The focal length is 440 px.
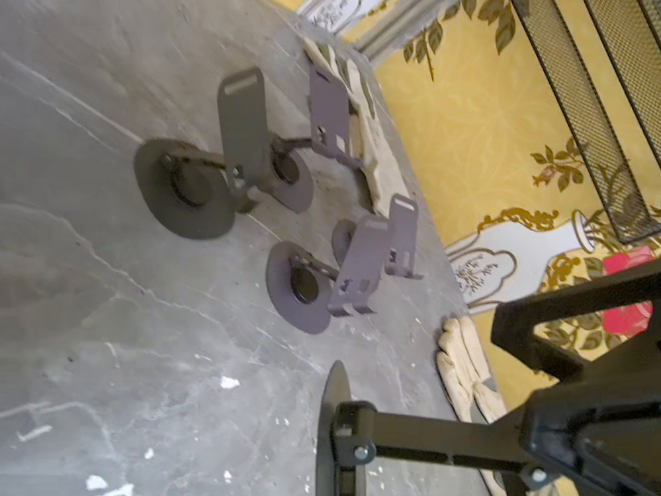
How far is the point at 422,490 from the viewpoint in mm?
434

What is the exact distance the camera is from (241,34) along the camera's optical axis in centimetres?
51.8

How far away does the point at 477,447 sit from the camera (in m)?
0.134

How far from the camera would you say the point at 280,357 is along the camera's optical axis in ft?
1.191

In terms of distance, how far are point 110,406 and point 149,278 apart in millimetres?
84

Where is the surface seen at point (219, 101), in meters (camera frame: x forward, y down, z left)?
(0.287, -0.083, 0.067)

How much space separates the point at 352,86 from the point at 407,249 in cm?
29.2

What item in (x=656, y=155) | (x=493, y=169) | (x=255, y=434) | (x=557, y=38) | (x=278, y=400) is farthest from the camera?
(x=493, y=169)

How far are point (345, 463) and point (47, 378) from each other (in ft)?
0.596

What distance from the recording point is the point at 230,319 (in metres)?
0.342

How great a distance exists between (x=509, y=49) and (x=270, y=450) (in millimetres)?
672

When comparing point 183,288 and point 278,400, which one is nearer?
point 183,288

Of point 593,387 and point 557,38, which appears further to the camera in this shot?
point 557,38

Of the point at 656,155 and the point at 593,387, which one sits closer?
the point at 593,387

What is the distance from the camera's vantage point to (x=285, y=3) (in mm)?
664

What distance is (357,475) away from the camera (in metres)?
0.142

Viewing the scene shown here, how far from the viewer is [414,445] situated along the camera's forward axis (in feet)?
0.451

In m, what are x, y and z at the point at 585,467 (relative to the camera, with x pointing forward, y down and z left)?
(0.110, 0.055, -0.068)

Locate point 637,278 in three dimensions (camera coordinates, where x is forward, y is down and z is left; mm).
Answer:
(147, 10, -107)

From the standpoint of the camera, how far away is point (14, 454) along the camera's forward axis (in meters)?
0.214

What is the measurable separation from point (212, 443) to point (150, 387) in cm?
5.4

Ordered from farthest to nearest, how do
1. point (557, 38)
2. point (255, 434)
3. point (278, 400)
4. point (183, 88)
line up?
point (557, 38)
point (183, 88)
point (278, 400)
point (255, 434)

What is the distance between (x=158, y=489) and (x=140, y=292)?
114 mm
